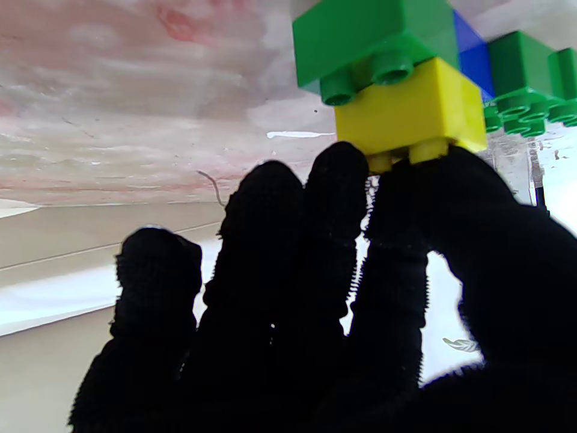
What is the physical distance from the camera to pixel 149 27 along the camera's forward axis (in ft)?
0.289

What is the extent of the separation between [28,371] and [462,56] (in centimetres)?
51.0

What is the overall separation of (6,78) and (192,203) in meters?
0.392

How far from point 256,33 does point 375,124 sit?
43mm

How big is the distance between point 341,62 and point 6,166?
0.787 feet

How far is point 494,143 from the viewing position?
250mm

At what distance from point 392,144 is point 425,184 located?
16 millimetres

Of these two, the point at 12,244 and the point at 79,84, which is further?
the point at 12,244

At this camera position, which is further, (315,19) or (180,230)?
(180,230)

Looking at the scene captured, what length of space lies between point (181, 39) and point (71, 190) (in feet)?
0.947

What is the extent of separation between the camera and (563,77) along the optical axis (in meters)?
0.115

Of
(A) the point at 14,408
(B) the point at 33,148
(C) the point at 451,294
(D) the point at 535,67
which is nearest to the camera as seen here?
(D) the point at 535,67

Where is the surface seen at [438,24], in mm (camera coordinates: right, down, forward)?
(37, -47, 81)

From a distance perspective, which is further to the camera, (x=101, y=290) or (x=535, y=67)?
(x=101, y=290)

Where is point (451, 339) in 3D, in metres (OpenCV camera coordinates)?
(0.355, 0.267, 0.713)

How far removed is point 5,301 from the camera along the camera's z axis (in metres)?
0.382

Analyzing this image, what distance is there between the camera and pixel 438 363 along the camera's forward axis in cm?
68.8

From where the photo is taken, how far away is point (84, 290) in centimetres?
42.0

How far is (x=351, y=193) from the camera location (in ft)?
0.310

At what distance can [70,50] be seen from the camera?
0.094 meters

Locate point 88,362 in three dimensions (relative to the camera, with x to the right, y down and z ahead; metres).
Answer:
(-0.252, 0.184, 0.411)

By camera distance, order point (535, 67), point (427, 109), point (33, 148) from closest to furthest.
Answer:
1. point (427, 109)
2. point (535, 67)
3. point (33, 148)

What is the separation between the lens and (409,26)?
71mm
